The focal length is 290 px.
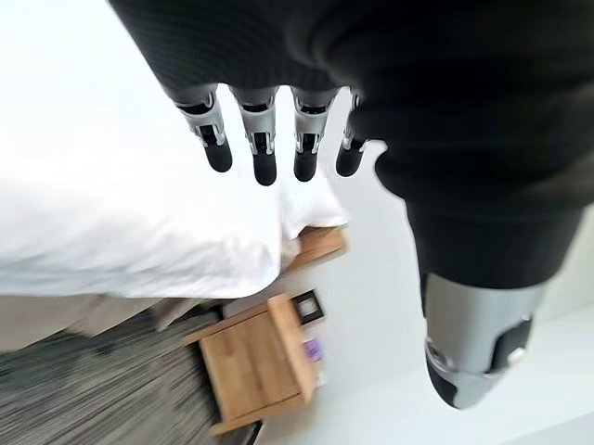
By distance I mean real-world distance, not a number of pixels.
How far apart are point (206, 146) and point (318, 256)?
1.293 m

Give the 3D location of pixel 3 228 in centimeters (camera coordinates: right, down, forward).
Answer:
(-19.4, -0.6, 18.6)

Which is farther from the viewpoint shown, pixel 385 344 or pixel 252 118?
pixel 385 344

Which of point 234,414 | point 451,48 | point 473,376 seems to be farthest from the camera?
point 234,414

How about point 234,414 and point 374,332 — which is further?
point 374,332

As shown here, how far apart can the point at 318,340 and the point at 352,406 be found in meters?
0.313

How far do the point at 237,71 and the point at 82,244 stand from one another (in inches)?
8.98

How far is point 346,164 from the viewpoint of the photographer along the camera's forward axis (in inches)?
7.42

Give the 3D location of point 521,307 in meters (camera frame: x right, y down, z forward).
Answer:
(0.061, 0.019, 0.081)

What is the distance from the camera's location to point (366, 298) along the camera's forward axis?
55.48 inches

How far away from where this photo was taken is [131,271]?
12.05 inches

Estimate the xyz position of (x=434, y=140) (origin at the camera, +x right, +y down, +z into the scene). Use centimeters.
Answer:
(2.7, -2.0, 6.0)

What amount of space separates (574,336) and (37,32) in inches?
63.44

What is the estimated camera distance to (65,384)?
703 millimetres

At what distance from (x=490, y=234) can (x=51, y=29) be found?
1.195 feet

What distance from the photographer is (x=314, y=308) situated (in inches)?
56.73

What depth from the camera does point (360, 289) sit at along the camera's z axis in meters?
1.418

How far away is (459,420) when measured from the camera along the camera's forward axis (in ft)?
2.947

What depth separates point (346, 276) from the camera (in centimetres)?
143.6

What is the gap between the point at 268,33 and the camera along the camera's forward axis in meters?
0.069

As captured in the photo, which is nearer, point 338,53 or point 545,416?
point 338,53

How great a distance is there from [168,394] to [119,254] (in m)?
0.941

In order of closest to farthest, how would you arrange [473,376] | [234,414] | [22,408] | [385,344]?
[473,376], [22,408], [234,414], [385,344]
